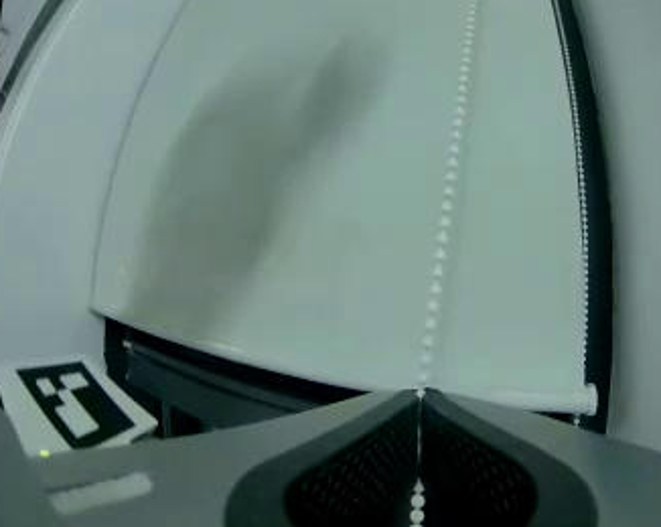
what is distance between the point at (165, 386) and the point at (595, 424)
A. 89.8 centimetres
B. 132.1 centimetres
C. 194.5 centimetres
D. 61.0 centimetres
D. 61.0 centimetres

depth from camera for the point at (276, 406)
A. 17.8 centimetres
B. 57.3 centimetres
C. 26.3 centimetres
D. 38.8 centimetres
D. 38.8 centimetres

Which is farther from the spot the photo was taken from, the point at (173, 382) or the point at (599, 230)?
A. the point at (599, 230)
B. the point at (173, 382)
B. the point at (173, 382)

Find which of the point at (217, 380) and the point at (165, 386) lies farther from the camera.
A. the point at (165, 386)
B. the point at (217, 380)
A. the point at (165, 386)

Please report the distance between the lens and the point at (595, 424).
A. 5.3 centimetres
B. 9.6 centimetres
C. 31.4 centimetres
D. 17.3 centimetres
D. 17.3 centimetres

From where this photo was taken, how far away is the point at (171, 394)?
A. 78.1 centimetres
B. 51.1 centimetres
B. 51.1 centimetres

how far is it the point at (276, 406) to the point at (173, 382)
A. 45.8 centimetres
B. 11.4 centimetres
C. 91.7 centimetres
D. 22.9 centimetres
D. 22.9 centimetres

